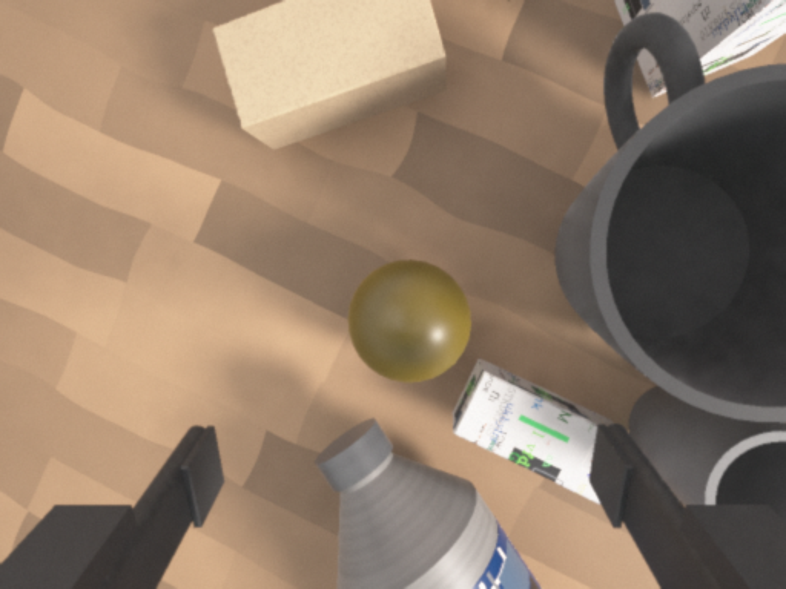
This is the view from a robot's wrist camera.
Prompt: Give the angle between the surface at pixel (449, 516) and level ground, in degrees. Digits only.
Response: 62

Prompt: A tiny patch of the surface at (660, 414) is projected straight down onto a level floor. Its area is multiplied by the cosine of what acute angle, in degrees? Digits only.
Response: 87

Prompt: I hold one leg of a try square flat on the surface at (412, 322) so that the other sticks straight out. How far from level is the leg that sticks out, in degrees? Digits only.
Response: 81

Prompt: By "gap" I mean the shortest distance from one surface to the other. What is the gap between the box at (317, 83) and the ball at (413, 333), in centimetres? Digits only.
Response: 6.8

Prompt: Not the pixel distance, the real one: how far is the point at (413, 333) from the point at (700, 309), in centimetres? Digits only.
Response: 12.7

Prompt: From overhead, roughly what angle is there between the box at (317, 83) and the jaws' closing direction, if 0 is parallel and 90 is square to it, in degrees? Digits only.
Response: 16

